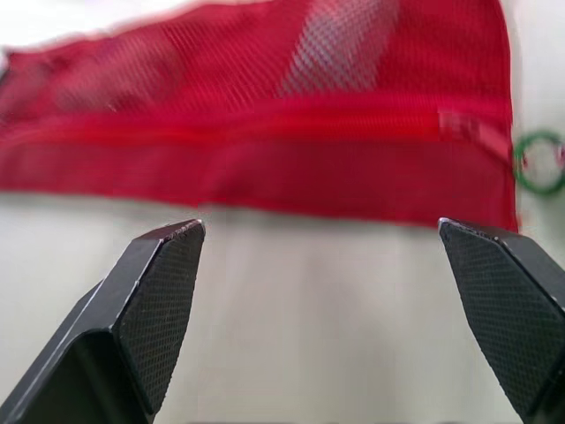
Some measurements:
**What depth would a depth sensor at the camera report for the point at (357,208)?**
about 13.0 centimeters

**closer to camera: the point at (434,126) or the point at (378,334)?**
the point at (378,334)

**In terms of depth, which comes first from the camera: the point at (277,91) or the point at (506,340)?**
the point at (506,340)

